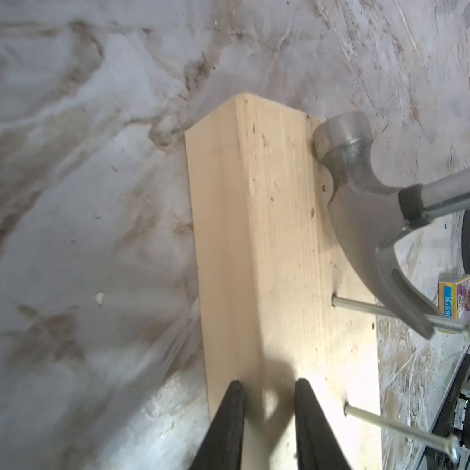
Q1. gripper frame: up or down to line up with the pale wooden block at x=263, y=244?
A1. Up

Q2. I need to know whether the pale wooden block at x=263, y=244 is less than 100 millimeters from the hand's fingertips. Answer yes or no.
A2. Yes

